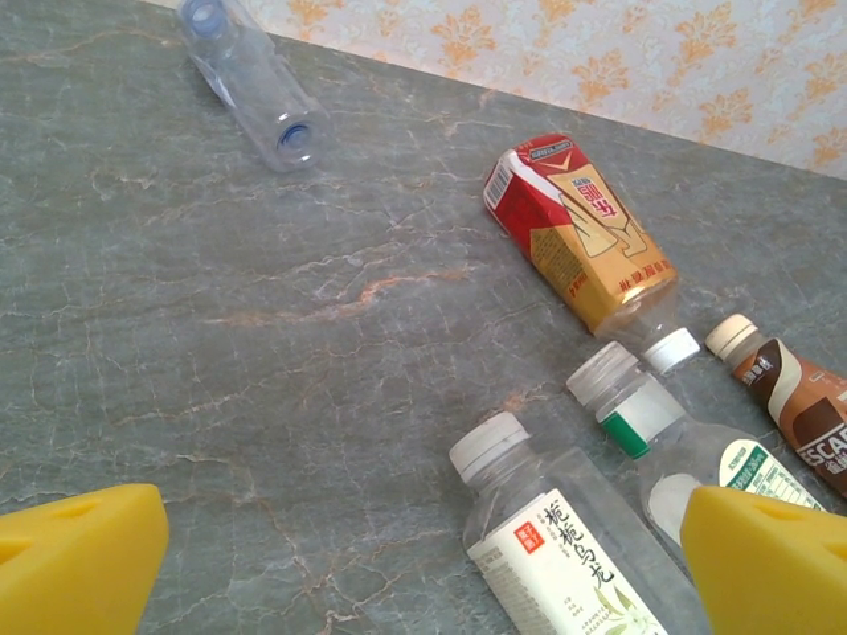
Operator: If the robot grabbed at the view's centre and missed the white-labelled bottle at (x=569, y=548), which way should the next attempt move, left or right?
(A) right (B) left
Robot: (A) right
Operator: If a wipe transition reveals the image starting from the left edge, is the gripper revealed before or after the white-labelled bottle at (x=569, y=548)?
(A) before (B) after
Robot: (A) before
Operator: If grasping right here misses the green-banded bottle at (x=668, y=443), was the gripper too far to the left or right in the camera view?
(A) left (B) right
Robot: (A) left
